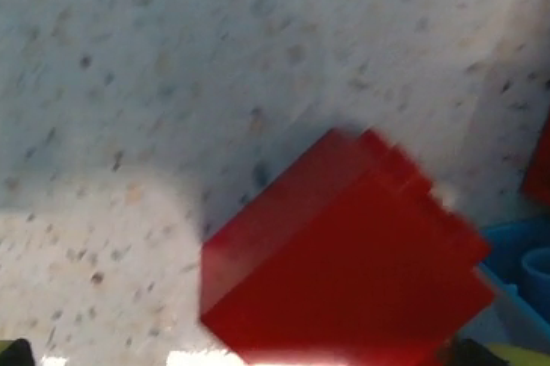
the red lego at (x=339, y=279) depth estimate = 9 cm
the red lego at (x=339, y=279) measured width = 4 cm
